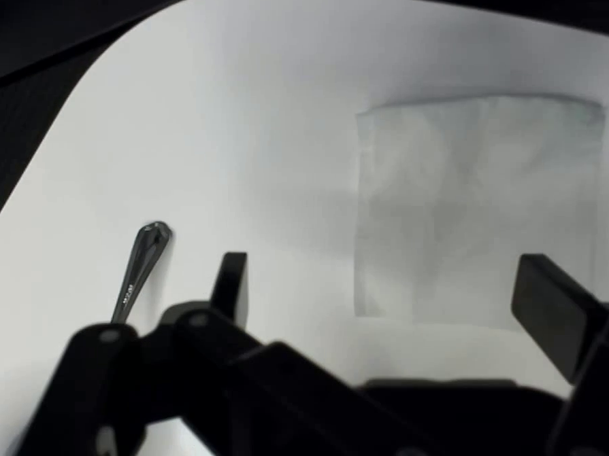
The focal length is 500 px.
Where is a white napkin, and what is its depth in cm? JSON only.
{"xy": [480, 164], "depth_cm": 23.7}
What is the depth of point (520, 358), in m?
0.240
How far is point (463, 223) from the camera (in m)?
0.242
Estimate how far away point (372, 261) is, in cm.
25.8
